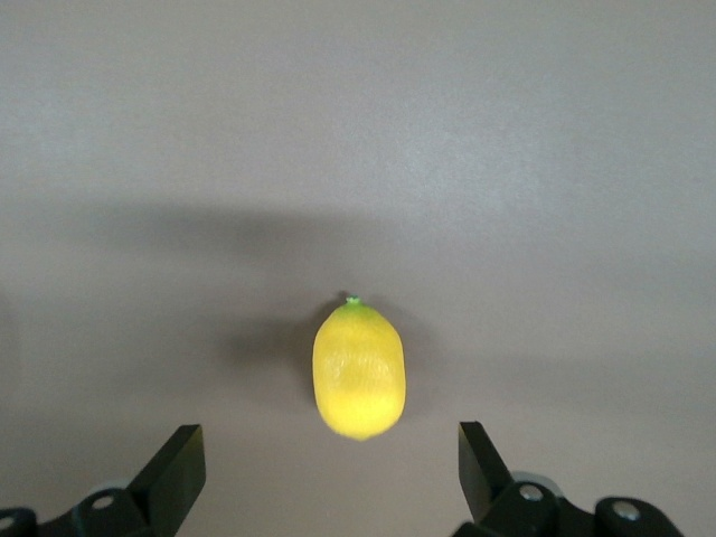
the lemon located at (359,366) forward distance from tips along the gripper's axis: 8cm
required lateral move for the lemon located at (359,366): Right
